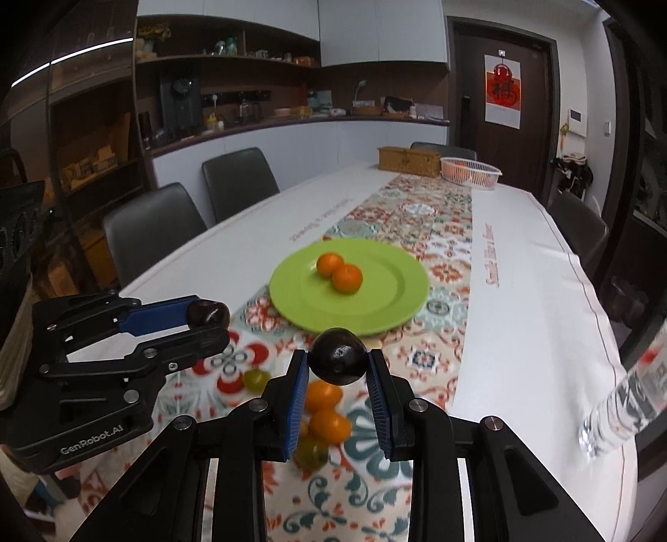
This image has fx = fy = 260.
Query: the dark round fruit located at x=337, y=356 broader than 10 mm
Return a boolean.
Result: true
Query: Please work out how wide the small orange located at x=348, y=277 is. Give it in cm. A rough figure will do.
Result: 4 cm
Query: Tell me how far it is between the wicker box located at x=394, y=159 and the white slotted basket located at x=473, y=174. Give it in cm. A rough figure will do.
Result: 33 cm
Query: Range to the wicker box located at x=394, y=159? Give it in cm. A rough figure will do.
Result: 95 cm
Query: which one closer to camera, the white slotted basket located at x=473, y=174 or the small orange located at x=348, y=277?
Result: the small orange
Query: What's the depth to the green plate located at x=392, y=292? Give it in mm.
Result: 344 mm
